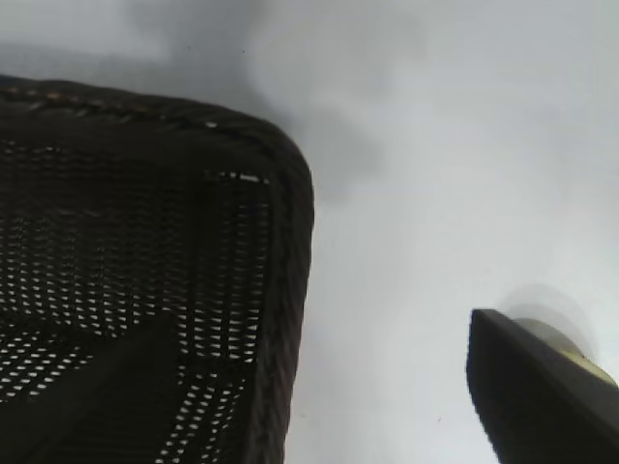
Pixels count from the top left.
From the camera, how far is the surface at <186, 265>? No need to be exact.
Approximately 322 mm.
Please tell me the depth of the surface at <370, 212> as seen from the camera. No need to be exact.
Approximately 317 mm.
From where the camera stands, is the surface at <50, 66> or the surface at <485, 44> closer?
The surface at <485, 44>.
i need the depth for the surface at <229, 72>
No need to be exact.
Approximately 337 mm.
